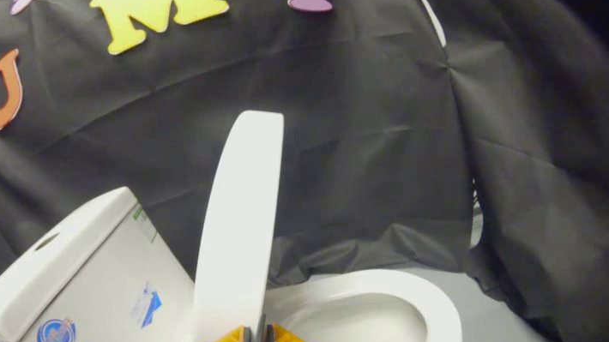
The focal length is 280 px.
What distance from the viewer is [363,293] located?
454 millimetres

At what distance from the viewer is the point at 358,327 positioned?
475mm

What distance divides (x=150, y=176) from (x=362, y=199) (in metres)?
0.81

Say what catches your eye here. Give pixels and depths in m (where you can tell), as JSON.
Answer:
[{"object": "tank", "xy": [89, 293], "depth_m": 0.224}, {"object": "white toilet lid", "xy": [239, 233]}]

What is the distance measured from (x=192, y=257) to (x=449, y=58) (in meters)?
1.38

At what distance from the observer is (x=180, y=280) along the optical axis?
1.523 ft

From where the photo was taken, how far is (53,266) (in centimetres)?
18.8

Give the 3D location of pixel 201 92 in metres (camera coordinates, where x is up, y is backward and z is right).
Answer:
(0.305, -0.817, -0.316)

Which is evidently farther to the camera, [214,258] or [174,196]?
[174,196]

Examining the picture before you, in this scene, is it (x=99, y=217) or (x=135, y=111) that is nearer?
(x=99, y=217)

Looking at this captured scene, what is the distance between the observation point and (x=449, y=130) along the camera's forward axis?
3.137 feet

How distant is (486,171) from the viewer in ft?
2.85

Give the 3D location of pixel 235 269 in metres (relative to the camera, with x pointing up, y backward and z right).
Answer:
(-0.056, -0.125, -0.034)

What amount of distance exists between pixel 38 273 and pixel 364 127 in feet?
3.28

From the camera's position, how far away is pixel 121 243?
0.34m

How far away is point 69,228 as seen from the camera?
0.28 m

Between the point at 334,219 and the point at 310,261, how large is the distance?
0.845 ft

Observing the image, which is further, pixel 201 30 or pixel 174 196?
pixel 174 196
